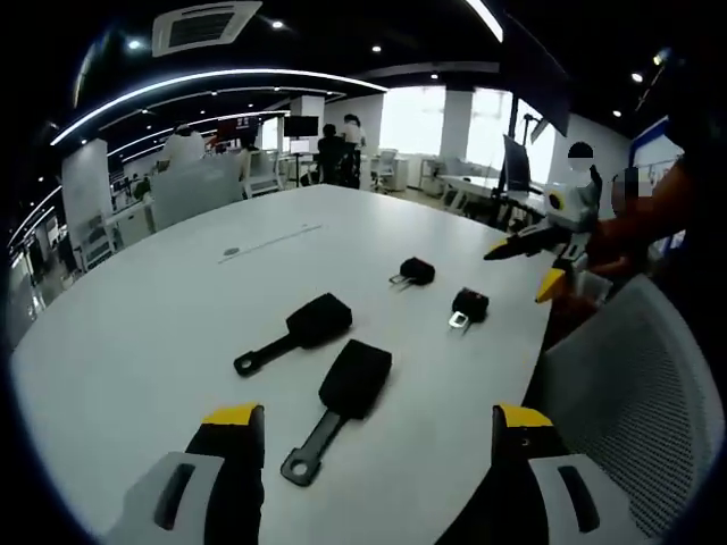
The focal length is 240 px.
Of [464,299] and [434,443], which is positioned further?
[464,299]

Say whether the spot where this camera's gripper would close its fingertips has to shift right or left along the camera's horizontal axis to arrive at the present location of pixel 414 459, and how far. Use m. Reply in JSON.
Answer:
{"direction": "right", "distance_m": 0.034}

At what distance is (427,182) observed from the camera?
14.596 ft

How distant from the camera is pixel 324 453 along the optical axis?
0.182 m

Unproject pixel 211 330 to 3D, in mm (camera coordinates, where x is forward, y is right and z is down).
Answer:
(298, -243, 64)

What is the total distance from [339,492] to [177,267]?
597 mm

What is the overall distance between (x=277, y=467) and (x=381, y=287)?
0.309 meters

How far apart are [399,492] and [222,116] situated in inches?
299.87

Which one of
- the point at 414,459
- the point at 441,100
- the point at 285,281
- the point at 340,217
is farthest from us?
the point at 441,100

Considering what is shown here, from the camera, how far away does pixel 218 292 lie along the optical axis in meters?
0.377

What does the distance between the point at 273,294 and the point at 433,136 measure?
16.895ft

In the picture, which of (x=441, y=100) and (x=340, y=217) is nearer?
(x=340, y=217)

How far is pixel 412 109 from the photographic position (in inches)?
164.41

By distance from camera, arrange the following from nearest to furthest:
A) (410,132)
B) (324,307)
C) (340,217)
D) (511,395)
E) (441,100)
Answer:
(511,395), (324,307), (340,217), (441,100), (410,132)

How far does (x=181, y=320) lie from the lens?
1.010 ft

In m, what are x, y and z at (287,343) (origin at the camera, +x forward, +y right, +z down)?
(0.283, -0.107, 0.069)

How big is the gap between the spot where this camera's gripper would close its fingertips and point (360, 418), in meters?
0.124

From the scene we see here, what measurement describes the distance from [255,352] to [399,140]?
571.7 centimetres

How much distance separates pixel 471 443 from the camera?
0.187 metres

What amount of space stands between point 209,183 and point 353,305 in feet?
3.303

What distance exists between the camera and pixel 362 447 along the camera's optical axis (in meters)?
0.189

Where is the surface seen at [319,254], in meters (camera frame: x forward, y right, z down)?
(0.498, -0.114, -0.071)

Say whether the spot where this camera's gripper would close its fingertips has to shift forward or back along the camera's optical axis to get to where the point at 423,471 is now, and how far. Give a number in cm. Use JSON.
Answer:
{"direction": "forward", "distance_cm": 5.2}

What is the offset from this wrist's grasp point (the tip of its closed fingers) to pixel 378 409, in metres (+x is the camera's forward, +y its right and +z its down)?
(0.109, 0.002, 0.066)

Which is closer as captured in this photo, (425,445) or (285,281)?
(425,445)

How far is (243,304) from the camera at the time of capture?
35.1 centimetres

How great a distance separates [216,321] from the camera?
31.4 centimetres
